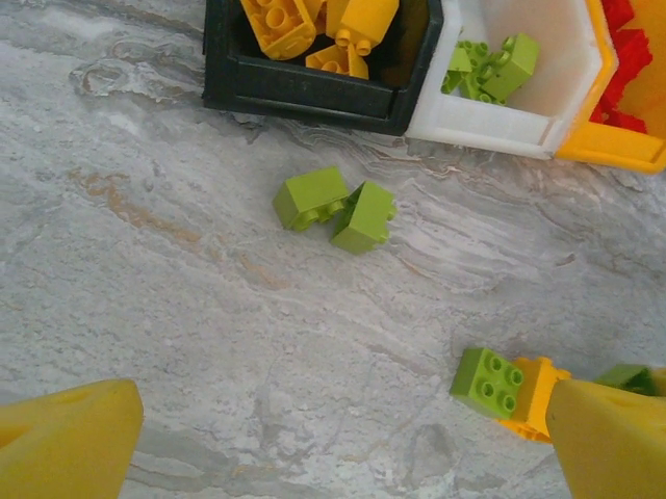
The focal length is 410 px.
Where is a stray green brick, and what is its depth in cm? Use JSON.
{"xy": [486, 382], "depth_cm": 23.3}
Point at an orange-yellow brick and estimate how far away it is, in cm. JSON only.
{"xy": [528, 420], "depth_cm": 22.8}
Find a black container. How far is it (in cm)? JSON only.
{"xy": [246, 82], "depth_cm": 21.1}
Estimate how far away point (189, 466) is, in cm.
19.0
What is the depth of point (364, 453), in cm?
22.0
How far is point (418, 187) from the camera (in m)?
0.281
